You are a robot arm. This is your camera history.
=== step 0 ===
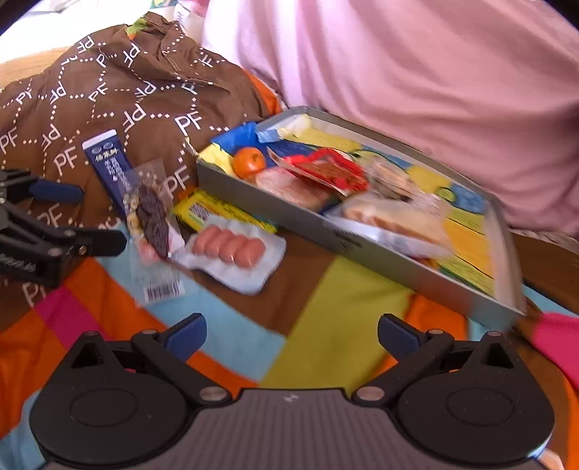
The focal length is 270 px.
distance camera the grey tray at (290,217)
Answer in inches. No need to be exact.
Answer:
9 inches
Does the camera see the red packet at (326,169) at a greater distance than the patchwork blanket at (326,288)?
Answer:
Yes
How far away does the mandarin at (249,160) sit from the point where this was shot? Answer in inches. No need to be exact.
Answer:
11 inches
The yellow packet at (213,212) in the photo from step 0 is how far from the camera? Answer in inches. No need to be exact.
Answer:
10 inches
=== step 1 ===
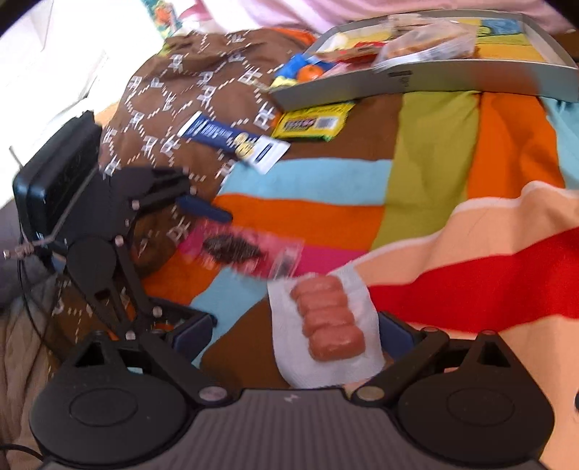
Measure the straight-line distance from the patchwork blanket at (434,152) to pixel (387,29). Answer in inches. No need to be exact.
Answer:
13 inches
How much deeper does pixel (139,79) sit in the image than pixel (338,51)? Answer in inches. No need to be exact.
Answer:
6 inches
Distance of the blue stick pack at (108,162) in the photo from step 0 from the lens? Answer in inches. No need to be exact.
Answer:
9 inches
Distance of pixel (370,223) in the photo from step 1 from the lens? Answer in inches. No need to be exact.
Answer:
8 inches
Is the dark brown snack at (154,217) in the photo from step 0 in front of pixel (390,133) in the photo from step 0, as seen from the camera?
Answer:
Yes
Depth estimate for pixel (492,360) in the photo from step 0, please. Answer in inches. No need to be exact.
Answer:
3 inches
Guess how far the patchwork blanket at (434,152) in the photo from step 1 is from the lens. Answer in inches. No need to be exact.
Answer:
7 inches
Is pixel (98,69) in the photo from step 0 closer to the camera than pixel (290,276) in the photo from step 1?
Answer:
No
